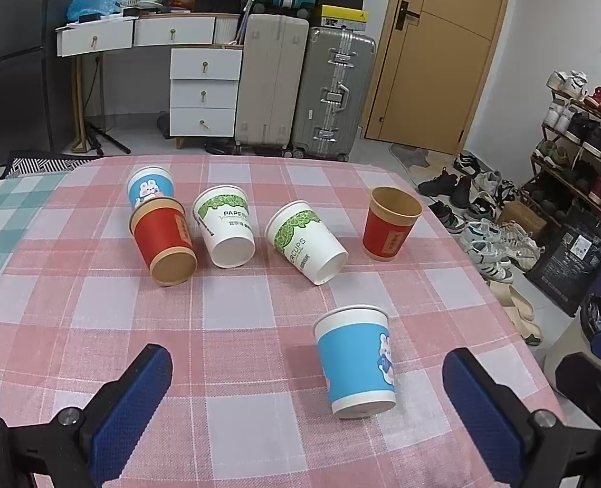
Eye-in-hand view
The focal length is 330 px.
does the spot at (x=280, y=372) sit closer to the lens than the spot at (x=382, y=56) does
Answer yes or no.
Answer:
yes
What's the depth to the spot at (x=523, y=391)? Round it. Tell me briefly.
Answer:
Looks like 0.3 meters.
Work out which of the spot at (x=378, y=391) and the spot at (x=576, y=170) is closer to the camera. Tell me briefly.
Answer:
It looks like the spot at (x=378, y=391) is nearer.
Determine the distance from the spot at (x=382, y=56) to the spot at (x=280, y=372). Round it. Tell me briefly.
Answer:
They're about 2.2 meters apart.
Tell me how far into the scene the spot at (x=202, y=13) sits, measured from the camera. Round it. Tell me briefly.
Answer:
Looks like 1.2 meters.
